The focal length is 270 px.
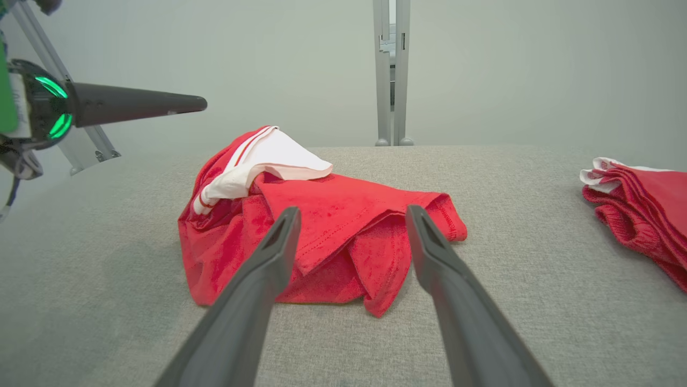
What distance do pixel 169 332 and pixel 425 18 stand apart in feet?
2.367

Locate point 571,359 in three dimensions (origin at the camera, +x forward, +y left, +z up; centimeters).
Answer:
(16.9, -15.4, -11.2)

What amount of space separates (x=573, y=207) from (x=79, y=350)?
49.5 centimetres

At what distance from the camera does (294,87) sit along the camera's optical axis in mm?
726

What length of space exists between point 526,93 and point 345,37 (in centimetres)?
46.8

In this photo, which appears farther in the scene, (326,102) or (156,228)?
(326,102)

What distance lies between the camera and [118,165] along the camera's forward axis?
0.512m

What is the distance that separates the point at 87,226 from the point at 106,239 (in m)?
0.060

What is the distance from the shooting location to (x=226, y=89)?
2.492 ft

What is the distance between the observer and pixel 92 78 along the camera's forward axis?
788mm

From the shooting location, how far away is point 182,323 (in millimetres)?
218

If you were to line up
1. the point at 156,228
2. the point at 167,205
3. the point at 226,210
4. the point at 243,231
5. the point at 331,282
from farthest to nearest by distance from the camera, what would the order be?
the point at 167,205 > the point at 156,228 > the point at 226,210 > the point at 243,231 > the point at 331,282

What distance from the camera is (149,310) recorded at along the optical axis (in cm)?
23.0

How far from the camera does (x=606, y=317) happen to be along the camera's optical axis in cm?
18.7

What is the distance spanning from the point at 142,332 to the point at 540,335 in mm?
312

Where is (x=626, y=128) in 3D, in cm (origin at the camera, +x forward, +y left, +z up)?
(64.5, -72.9, 16.7)

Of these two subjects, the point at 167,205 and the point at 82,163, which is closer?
the point at 167,205

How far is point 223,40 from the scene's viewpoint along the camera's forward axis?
2.244ft

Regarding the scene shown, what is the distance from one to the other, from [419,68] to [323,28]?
0.835ft

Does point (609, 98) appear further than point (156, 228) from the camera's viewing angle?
Yes

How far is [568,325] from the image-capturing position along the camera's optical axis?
186mm

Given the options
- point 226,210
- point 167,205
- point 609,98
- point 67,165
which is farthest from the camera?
point 67,165

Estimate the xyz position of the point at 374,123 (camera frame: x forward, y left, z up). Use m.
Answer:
(0.754, -0.091, 0.196)
